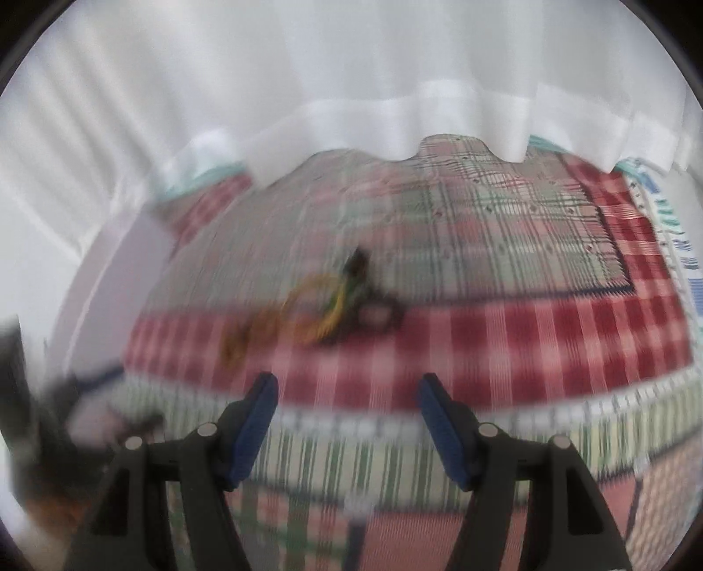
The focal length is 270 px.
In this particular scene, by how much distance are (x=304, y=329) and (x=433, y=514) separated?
19.0cm

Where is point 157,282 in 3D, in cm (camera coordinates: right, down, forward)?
(-31.8, -3.5, 37.2)

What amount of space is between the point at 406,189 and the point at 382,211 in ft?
0.14

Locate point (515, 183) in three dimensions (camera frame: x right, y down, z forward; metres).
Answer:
(0.192, -0.136, 0.242)

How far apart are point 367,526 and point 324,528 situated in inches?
1.36

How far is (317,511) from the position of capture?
0.16 m

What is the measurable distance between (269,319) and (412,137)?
275 millimetres

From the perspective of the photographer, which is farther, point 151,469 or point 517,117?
point 517,117

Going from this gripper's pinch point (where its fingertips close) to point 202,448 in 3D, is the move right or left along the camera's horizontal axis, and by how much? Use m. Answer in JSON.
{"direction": "left", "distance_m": 0.044}

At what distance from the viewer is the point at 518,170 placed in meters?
0.25

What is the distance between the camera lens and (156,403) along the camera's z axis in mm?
257

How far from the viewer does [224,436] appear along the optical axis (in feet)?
0.23

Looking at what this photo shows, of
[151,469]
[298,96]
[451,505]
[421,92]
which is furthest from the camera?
[298,96]

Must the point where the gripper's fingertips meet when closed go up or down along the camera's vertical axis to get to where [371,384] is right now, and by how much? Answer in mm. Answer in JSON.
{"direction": "down", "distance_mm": 26}

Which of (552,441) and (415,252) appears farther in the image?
(415,252)

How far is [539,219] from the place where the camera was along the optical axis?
0.705 feet

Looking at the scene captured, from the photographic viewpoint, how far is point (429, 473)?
15.5 cm

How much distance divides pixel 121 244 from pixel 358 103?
15.51 inches

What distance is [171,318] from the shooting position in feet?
1.03

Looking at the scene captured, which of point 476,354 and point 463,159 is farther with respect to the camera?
point 463,159

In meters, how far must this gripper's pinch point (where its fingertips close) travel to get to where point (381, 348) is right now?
0.09

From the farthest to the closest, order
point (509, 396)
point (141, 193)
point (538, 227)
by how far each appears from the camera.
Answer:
point (141, 193) > point (538, 227) > point (509, 396)

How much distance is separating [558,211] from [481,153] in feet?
0.41

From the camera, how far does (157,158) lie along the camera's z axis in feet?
1.32

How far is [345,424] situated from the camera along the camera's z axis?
192mm

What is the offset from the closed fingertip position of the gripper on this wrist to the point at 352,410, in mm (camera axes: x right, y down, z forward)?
(3, 45, 66)

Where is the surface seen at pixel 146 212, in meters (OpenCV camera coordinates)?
(-0.324, -0.145, 0.329)
